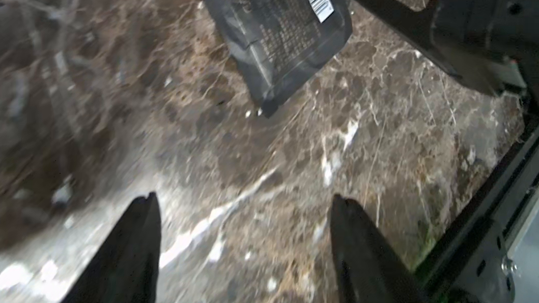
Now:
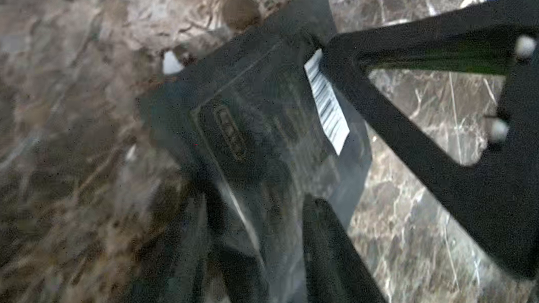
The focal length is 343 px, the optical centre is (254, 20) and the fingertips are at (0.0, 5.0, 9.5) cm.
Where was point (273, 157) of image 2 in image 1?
[269, 15]
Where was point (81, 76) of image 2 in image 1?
out of view
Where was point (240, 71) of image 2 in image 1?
out of view
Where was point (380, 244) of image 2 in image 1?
[363, 81]
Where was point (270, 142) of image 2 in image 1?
[267, 6]
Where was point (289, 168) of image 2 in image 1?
[280, 22]
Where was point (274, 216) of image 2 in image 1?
[269, 44]
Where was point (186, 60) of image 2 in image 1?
out of view
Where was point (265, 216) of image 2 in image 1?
[263, 43]
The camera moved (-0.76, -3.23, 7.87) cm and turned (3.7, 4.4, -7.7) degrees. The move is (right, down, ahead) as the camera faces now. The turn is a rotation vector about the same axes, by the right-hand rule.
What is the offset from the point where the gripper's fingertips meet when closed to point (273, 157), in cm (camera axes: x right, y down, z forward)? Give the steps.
In image 1: (269, 15)
Lens distortion: small
Corrected for the turn = (269, 15) rotated by (-3.7, -4.4, 7.7) degrees = (242, 37)
Disparity in y = 37 − 157 = -120 px
Pixels from centre = 37 − 20 = 17 px
Depth = (focal length × move down − pixels from centre × move ahead) / disparity = (343 × (-3.23) − 17 × 7.87) / (-120) = (-1107.89 − 133.79) / (-120) = -1241.68 / (-120) = 10.3 cm
Right of the camera ≈ 0.6 cm
Down from the camera ≈ 3.9 cm
From the fingertips = (right, down, depth) − fingertips = (0.6, 3.9, 10.3) − (0.0, 5.0, 9.5) = (0.6, -1.1, 0.8) cm
Would closing now pinch that exact spot? maybe
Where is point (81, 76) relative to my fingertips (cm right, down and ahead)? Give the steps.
In image 1: out of view, so can't triangulate
Estimated depth ≈ 8.2 cm
Right of the camera = (x − centre x) × depth / focal length = (81 − 254) × 8.2 / 343 = -4.1 cm
Down from the camera = (y − centre y) × depth / focal length = (76 − 20) × 8.2 / 343 = 1.3 cm
From the fingertips = (right, down, depth) − fingertips = (-4.1, 1.3, 8.2) − (0.0, 5.0, 9.5) = (-4.1, -3.7, -1.3) cm
Would closing now pinch that exact spot? no
